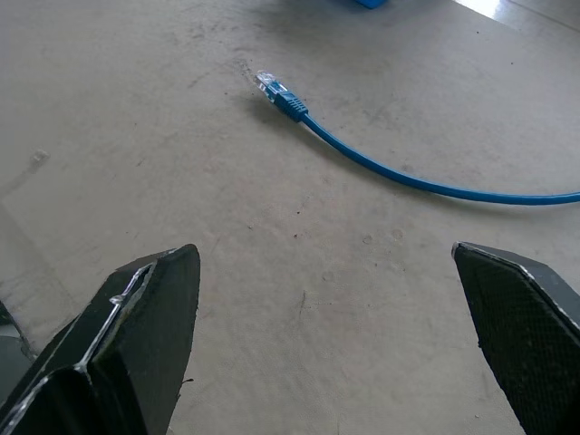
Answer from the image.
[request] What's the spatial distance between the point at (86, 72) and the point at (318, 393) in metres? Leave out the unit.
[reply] 0.225
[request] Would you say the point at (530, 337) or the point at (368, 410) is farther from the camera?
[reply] point at (368, 410)
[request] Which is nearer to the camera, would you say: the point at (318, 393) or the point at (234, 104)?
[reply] point at (318, 393)
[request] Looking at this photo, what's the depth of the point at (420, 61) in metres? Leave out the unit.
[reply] 0.229
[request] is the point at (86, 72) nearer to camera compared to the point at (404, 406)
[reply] No
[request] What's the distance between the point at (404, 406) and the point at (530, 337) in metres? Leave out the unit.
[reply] 0.070
